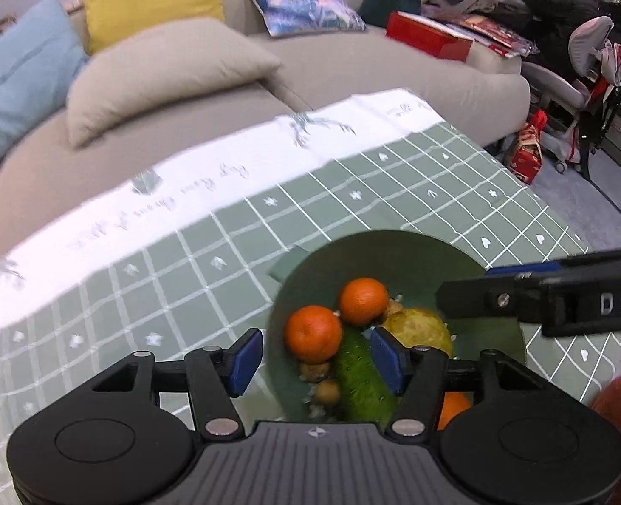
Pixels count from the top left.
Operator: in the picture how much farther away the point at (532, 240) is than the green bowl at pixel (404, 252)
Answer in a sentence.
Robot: The distance from the camera to the point at (532, 240) exceeds that to the green bowl at pixel (404, 252) by 0.092 m.
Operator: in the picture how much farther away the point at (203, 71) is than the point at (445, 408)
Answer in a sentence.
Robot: The distance from the camera to the point at (203, 71) exceeds that to the point at (445, 408) by 0.319 m.
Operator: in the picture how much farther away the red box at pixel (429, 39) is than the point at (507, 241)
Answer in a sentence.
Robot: The distance from the camera to the red box at pixel (429, 39) exceeds that to the point at (507, 241) by 0.392 m.
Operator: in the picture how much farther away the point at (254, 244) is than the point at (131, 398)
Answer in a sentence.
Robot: The distance from the camera to the point at (254, 244) exceeds that to the point at (131, 398) by 0.281 m.
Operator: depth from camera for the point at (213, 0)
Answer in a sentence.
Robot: The picture puts the point at (213, 0) at a depth of 0.706 m.
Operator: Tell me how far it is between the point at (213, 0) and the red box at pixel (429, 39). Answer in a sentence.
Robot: As the crow flies, the point at (213, 0) to the red box at pixel (429, 39) is 0.667 m.
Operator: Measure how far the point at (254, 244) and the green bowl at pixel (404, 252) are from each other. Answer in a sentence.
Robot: The direct distance between the point at (254, 244) and the green bowl at pixel (404, 252) works out to 0.163 m.
